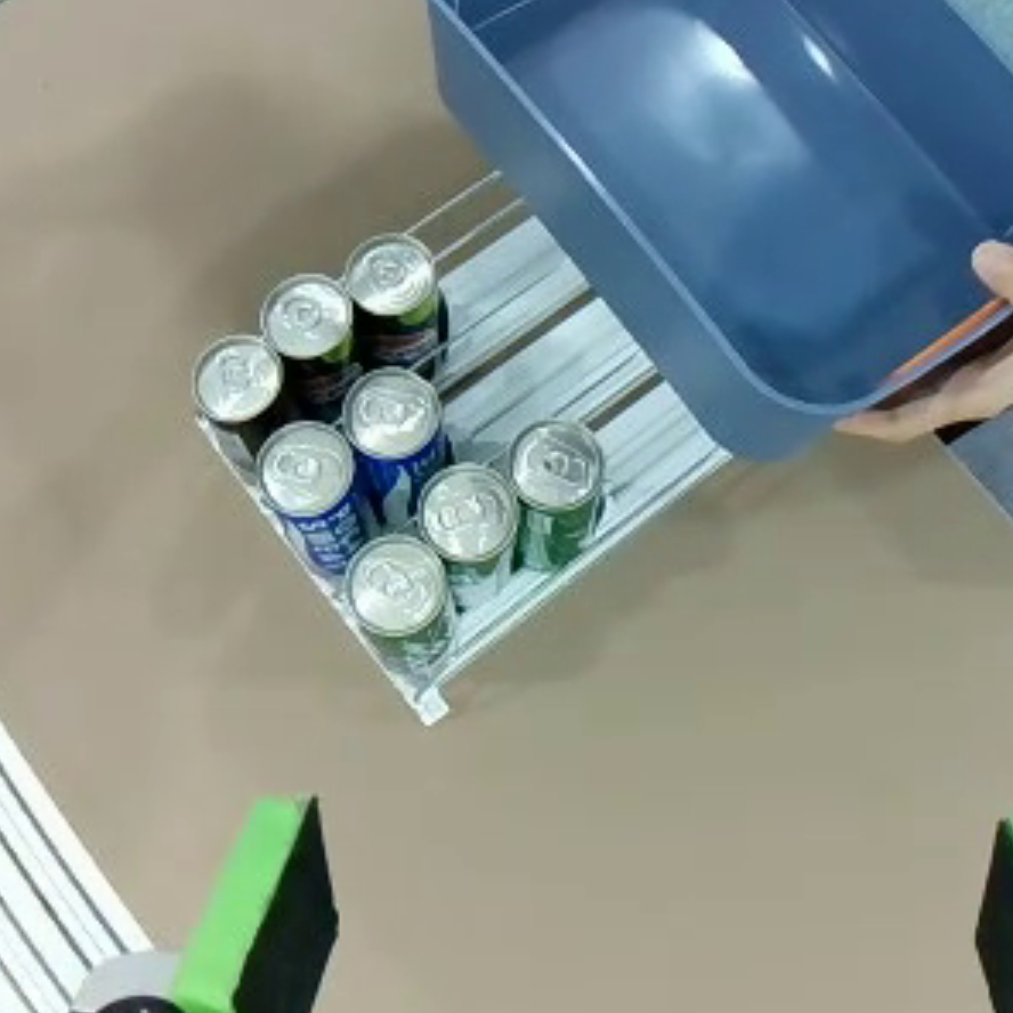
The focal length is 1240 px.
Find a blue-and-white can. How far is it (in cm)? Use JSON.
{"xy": [309, 477], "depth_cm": 61.9}
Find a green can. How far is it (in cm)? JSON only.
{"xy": [391, 583], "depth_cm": 60.7}
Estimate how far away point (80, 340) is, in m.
0.782
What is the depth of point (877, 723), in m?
0.748
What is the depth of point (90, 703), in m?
0.711
